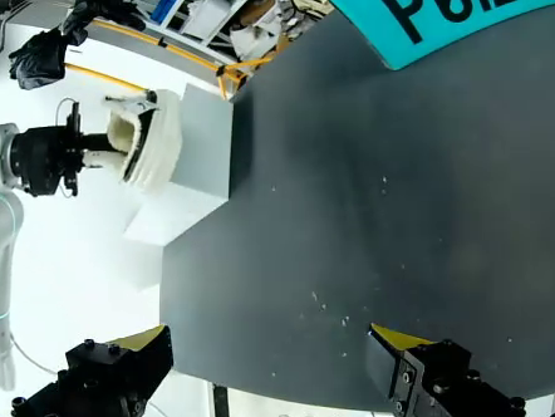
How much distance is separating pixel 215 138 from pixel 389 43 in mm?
412

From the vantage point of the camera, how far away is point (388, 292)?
0.24 m

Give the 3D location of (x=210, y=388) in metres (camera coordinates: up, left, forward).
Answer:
(-1.197, 0.451, 1.440)

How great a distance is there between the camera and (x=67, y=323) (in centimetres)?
101.1

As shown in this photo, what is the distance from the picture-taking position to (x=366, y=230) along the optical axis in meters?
0.28

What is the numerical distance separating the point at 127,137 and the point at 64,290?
4.427 ft

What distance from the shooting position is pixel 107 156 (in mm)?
303

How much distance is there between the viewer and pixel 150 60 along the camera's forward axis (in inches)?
71.34

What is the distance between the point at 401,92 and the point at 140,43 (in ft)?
7.78

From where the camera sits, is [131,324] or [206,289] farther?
[131,324]

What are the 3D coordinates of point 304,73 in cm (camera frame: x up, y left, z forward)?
(25.8, -5.2, 45.8)

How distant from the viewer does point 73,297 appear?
1.10 meters

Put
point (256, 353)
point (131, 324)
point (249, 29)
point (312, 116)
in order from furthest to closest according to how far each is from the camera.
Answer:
point (249, 29) → point (131, 324) → point (312, 116) → point (256, 353)

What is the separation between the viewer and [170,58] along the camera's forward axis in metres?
1.92

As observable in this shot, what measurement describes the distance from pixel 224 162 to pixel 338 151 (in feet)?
0.95

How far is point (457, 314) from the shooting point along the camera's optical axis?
18.2cm

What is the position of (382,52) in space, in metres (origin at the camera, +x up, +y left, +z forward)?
(0.202, -0.132, 0.276)

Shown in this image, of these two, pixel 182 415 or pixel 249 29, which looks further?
pixel 249 29

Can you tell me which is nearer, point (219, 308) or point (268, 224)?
point (268, 224)

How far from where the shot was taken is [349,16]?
0.23 m

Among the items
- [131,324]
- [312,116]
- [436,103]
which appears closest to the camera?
[436,103]

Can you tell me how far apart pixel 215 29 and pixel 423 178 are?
2.34 meters

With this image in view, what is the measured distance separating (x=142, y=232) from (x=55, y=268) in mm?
1004
